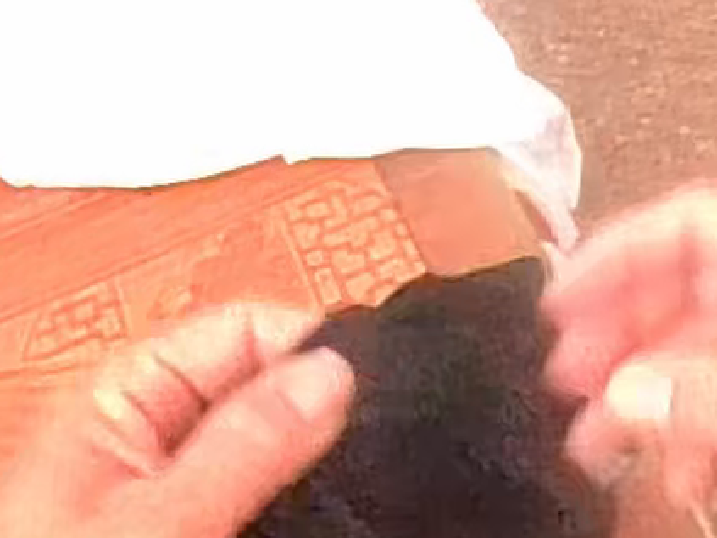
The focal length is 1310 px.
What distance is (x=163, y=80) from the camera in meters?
0.715

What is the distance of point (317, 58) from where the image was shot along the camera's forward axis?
2.318ft

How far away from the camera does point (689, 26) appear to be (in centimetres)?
118.8

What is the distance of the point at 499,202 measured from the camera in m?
0.642

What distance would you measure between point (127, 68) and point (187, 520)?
47.3 centimetres

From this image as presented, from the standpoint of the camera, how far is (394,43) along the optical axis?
0.705 meters

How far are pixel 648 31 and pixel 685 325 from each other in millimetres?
911

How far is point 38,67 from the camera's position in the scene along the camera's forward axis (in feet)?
2.368

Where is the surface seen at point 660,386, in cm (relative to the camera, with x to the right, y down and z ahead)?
(7.2, 2.8, 31.0)

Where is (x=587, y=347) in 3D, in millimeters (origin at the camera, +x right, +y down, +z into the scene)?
(59, 20, 338)

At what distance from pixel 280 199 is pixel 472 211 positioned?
0.103m

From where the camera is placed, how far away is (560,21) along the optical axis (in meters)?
1.221

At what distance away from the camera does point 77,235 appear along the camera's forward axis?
2.272ft

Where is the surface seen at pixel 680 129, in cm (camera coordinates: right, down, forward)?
(28.7, -12.3, 113.7)

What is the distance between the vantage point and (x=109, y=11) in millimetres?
721

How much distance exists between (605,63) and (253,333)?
0.931 m
